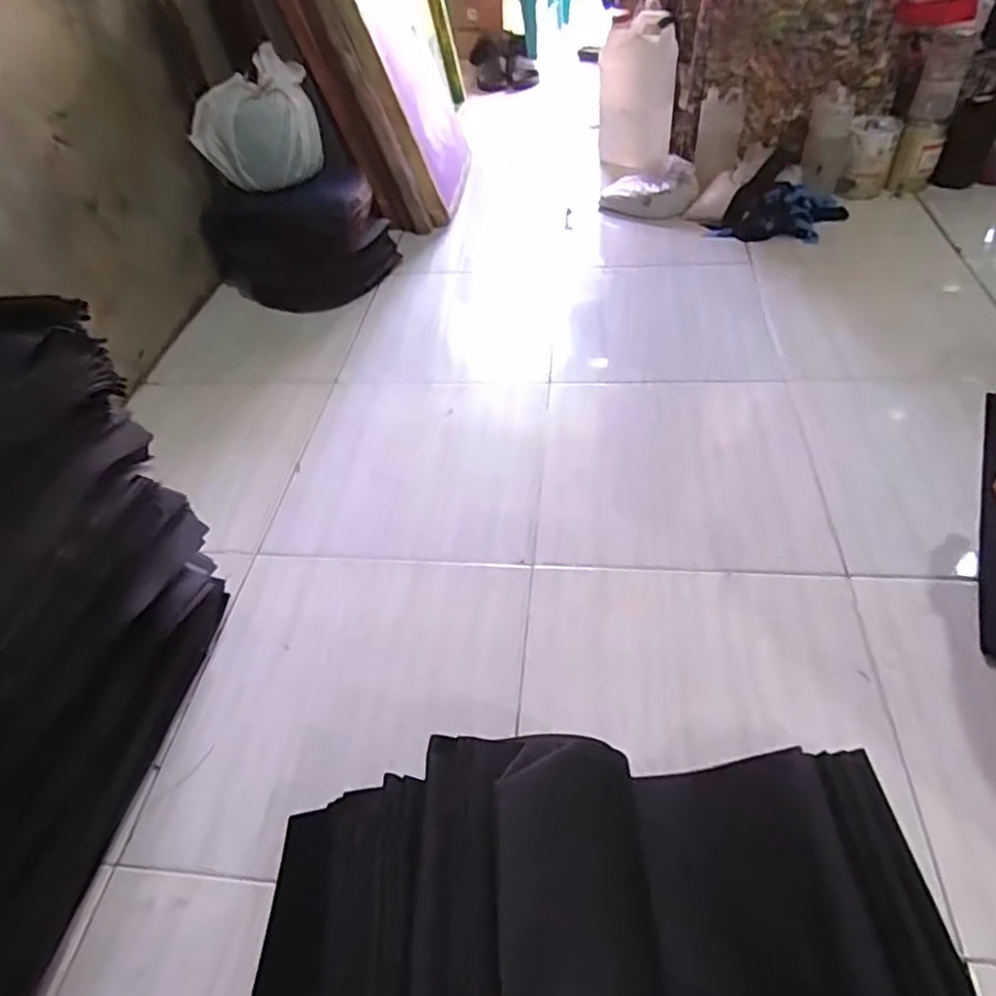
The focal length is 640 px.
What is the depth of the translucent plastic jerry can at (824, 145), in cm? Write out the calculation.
Endpoints: (838, 82), (816, 193)
Physical size ≈ 25.0 cm
Size in pixels = √((838 - 816)² + (193 - 82)²) = 113 px
Distance = focal length · physical size / size in pixels = 640 · 25.0 / 113 = 141.6 cm
